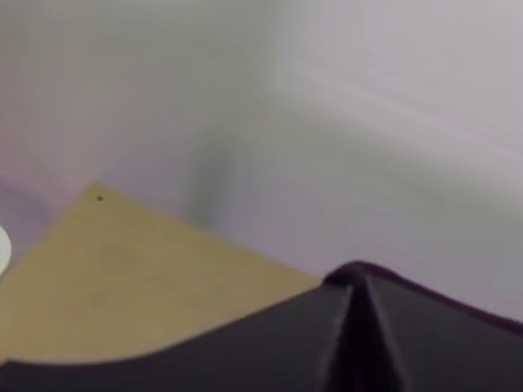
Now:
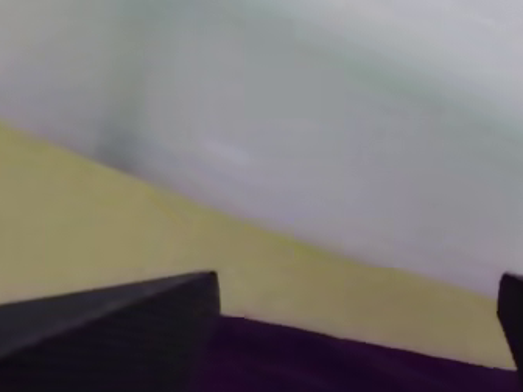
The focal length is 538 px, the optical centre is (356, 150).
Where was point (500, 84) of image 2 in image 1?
[476, 171]
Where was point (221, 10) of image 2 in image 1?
[288, 123]
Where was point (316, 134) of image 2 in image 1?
[350, 217]
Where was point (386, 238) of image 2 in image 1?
hidden
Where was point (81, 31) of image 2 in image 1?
[185, 136]
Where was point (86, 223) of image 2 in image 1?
[187, 261]
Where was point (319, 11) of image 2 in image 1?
[353, 124]
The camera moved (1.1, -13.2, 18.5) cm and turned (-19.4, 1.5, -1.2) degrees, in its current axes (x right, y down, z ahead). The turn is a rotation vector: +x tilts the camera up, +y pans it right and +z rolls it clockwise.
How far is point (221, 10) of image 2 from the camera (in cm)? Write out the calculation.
In image 1: (288, 123)
Lens distortion: too large to triangulate
Depth ~ 40.1 cm
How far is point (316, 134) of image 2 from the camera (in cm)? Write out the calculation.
In image 1: (350, 217)
Lens distortion: small
Without the rotation = (350, 217) rotated by (19.4, -1.5, 1.2) degrees = (336, 32)
Disparity in y = 32 - 134 = -102 px
Pixels from centre = 32 - 150 = -118 px
Depth = (focal length * move down - pixels from centre * move ahead) / disparity = (538 * (-13.2) - (-118) * 18.5) / (-102) = (-7101.6 - (-2183)) / (-102) = -4918.6 / (-102) = 48.2 cm
